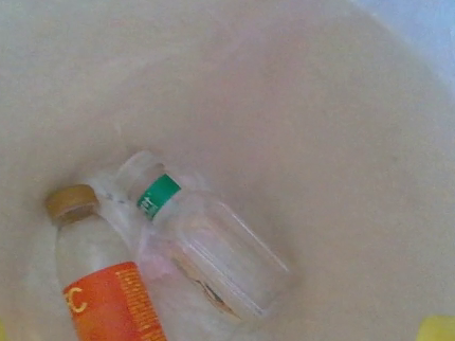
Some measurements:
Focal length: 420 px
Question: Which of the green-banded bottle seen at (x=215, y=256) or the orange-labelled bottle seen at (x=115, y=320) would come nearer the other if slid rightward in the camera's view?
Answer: The orange-labelled bottle

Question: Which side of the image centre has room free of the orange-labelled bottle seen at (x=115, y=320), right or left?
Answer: Right

